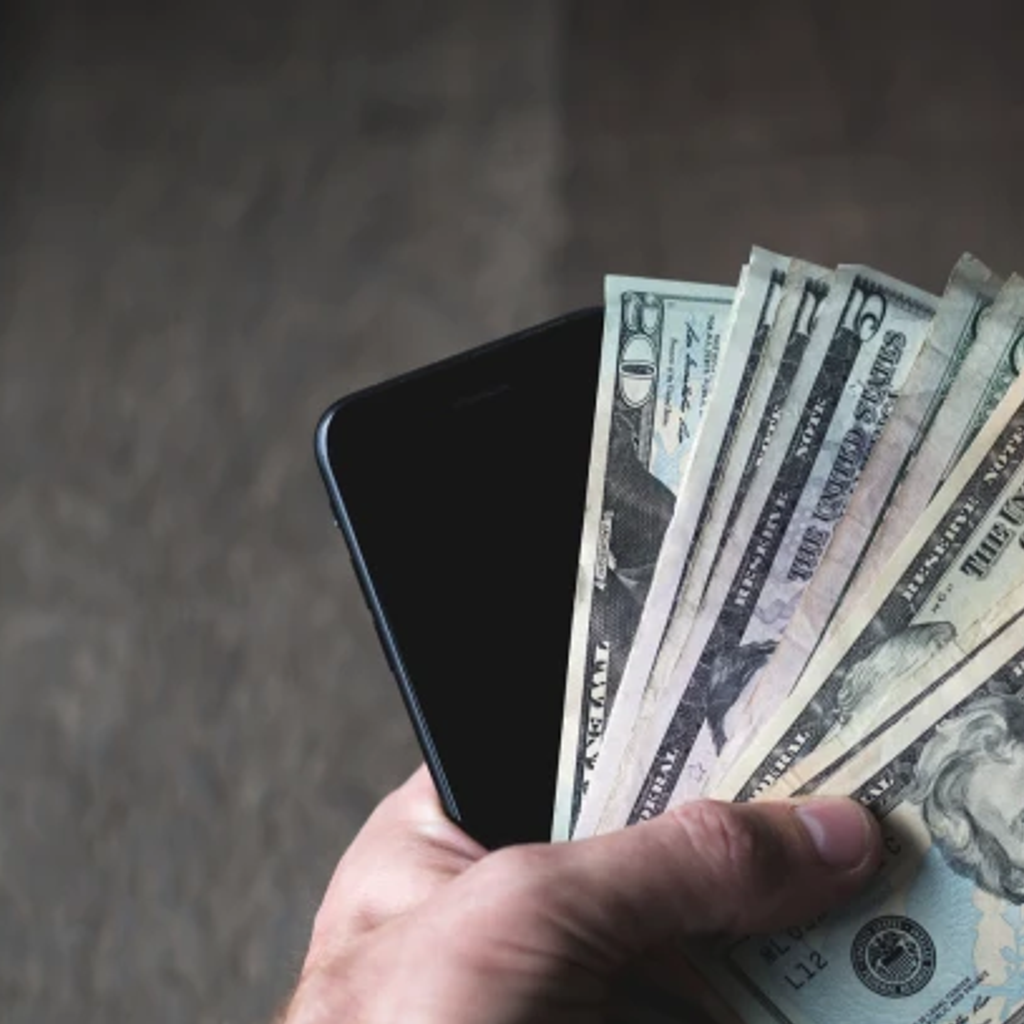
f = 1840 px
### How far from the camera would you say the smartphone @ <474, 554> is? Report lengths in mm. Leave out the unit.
380

